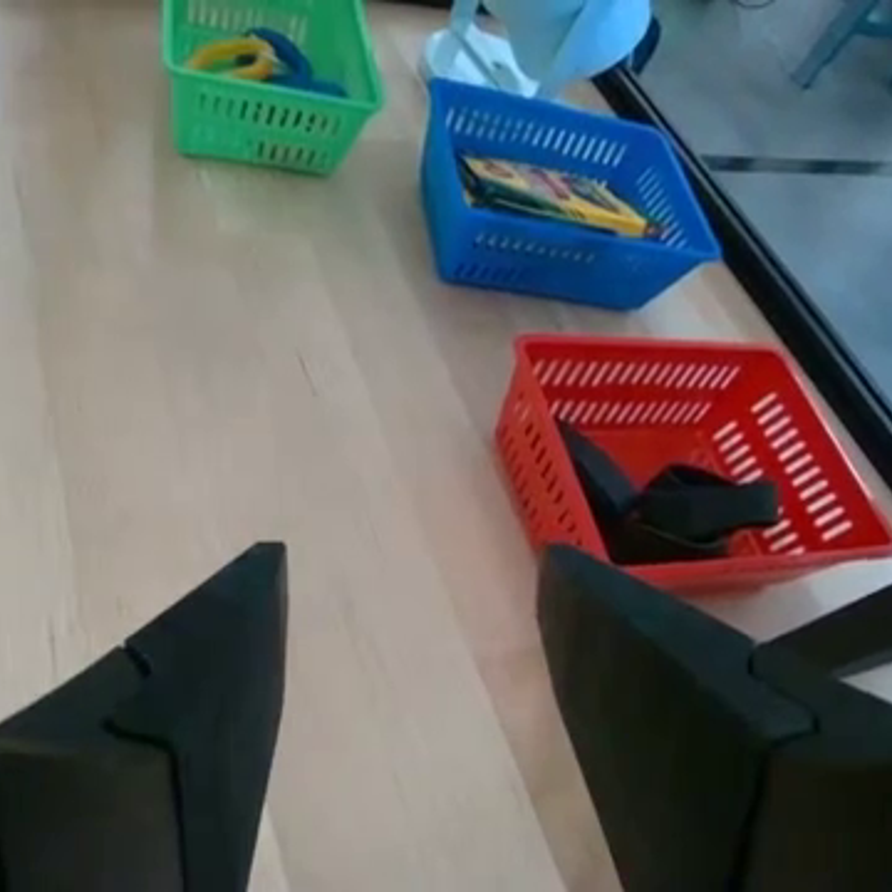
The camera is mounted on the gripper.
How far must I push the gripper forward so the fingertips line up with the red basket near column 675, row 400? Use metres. 0.286
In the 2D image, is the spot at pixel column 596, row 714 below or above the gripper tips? below
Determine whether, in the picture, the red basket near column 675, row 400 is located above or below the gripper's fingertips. above
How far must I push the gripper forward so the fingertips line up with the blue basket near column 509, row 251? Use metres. 0.326
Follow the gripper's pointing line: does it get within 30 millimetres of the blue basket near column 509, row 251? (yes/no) no
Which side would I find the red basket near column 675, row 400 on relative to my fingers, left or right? right
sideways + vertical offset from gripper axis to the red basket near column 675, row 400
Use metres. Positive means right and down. (0.151, 0.066)
